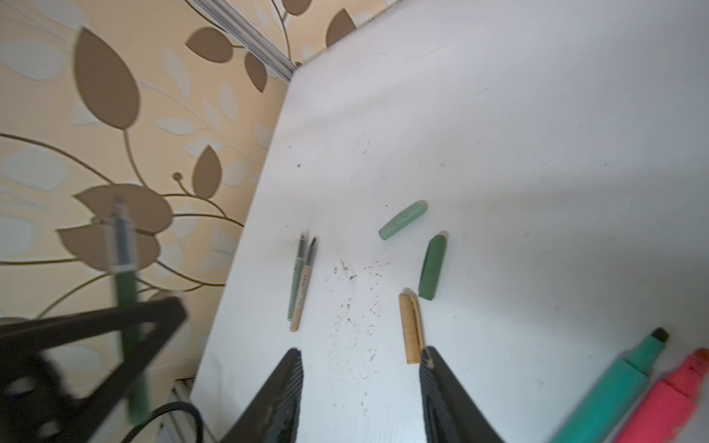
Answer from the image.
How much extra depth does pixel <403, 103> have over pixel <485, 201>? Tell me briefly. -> Roughly 11.3 cm.
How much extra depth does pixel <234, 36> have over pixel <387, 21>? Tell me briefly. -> Roughly 14.9 cm.
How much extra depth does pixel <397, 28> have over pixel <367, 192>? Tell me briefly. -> Roughly 7.6 cm.
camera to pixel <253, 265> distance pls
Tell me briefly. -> Looks like 47.3 cm.
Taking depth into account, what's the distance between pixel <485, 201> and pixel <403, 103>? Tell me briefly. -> Approximately 18.3 cm.
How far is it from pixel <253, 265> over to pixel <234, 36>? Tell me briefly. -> That's roughly 50.0 cm.
